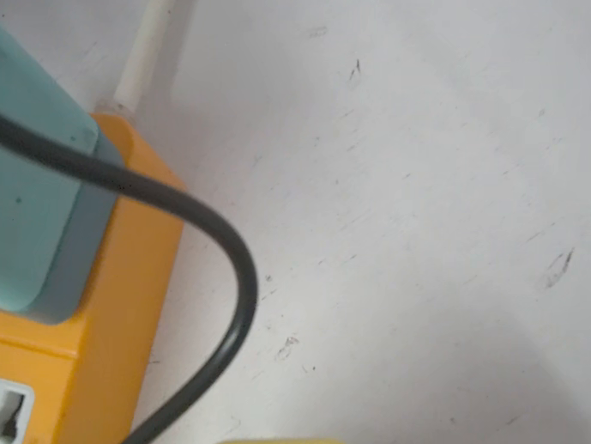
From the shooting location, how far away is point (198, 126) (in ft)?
0.563

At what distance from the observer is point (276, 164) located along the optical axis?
16.4 cm

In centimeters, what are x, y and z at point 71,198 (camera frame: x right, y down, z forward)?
(-4.6, -0.4, 11.4)

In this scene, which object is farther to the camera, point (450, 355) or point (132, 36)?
point (132, 36)

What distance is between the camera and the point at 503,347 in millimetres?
138

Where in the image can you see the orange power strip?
[0, 330]

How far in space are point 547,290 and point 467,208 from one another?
0.085 ft

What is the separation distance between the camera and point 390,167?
160mm

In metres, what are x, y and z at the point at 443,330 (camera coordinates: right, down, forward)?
(0.035, 0.025, 0.141)

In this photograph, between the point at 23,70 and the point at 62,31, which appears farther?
the point at 62,31

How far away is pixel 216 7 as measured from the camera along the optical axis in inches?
7.40

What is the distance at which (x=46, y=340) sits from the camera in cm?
11.9

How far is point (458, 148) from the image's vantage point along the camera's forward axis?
0.523 feet

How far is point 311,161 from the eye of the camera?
16.3 centimetres

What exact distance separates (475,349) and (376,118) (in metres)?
0.063

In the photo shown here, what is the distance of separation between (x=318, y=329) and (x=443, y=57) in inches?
3.12

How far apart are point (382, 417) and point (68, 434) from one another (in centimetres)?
7.2

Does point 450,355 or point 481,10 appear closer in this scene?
point 450,355
